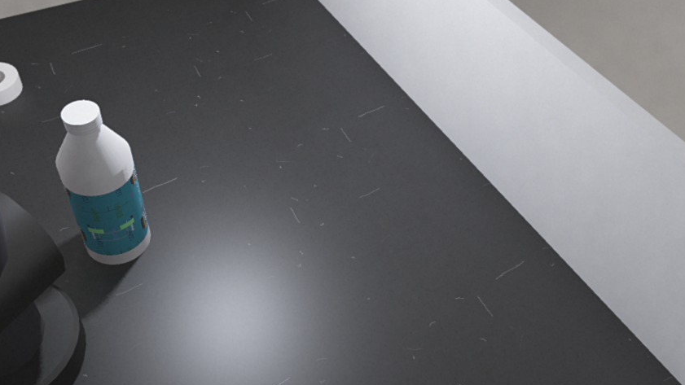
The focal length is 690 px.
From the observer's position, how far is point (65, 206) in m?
0.731

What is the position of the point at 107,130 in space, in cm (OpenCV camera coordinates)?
(-20.5, -5.4, 60.3)

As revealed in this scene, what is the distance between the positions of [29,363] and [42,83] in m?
0.414

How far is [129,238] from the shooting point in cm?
66.7

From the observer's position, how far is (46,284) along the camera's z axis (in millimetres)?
539

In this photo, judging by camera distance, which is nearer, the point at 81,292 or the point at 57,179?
the point at 81,292

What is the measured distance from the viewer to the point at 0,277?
496mm

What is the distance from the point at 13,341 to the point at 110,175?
0.154 metres

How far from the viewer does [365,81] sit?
2.944 ft

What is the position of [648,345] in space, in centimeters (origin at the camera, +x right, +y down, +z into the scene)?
(29.1, 14.5, 65.2)

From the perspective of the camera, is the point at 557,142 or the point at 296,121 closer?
the point at 557,142

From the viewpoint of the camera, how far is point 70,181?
0.600 m

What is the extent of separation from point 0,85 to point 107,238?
0.304 m

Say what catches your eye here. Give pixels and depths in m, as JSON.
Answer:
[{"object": "bottle", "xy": [102, 186], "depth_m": 0.604}]

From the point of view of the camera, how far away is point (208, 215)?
734mm

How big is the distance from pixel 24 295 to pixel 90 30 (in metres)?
0.525

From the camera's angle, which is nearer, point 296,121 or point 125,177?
point 125,177

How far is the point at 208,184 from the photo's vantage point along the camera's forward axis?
0.763 meters
